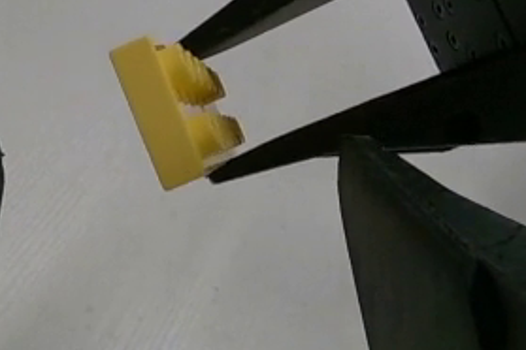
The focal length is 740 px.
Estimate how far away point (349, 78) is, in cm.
56.5
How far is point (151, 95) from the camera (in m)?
0.151
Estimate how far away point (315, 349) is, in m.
0.459
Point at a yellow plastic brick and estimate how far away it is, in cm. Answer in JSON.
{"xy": [164, 79], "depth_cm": 15.2}
